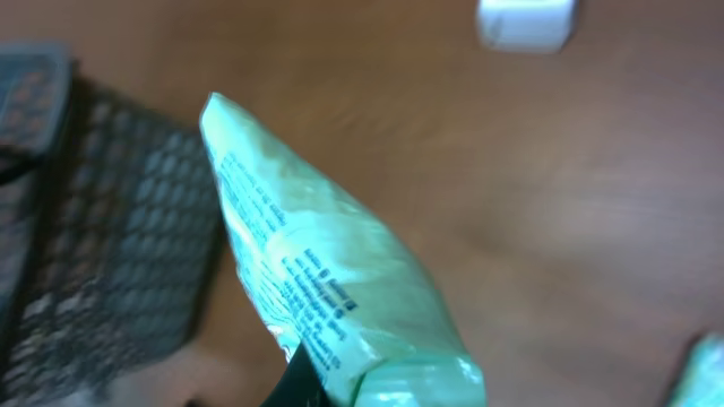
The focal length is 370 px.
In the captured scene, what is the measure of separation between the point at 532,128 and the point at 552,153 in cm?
3.5

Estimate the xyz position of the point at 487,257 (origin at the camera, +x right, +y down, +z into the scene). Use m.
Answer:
(0.137, 0.059, 0.392)

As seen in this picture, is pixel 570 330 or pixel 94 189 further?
pixel 94 189

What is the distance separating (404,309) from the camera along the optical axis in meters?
0.074

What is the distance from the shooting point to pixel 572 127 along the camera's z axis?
1.217 ft

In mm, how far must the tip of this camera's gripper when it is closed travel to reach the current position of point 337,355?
27

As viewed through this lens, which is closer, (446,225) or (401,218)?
(446,225)

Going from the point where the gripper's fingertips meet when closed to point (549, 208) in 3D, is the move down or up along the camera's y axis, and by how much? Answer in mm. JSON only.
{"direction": "up", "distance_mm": 28}

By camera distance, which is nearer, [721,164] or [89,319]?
[721,164]

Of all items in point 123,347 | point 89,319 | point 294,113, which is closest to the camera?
point 89,319

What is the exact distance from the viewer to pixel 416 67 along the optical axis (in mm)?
476

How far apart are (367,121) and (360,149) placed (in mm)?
40

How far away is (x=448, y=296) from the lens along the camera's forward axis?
0.405m

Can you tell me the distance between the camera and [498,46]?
1.397 feet

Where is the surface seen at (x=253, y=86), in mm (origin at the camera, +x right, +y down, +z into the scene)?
(-183, -201, 637)

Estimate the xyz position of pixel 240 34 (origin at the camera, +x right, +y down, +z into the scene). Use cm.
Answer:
(-22.1, -31.3, 68.2)

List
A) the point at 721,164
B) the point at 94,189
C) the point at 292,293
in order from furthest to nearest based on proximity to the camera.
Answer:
the point at 94,189 → the point at 721,164 → the point at 292,293

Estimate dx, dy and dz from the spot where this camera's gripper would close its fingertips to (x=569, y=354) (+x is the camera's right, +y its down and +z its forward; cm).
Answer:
(19.7, 10.7, 24.5)

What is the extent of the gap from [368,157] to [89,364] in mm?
425

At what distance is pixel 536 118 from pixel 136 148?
0.449 metres

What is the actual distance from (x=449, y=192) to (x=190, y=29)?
0.681 metres

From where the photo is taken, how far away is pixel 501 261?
384 millimetres

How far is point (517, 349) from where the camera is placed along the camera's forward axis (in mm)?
362

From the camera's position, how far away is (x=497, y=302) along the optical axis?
0.379 m

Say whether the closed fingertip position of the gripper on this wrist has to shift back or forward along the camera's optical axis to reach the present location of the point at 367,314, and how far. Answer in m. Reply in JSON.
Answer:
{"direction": "back", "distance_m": 0.023}

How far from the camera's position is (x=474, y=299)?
0.391 metres

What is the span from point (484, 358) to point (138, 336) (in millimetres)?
435
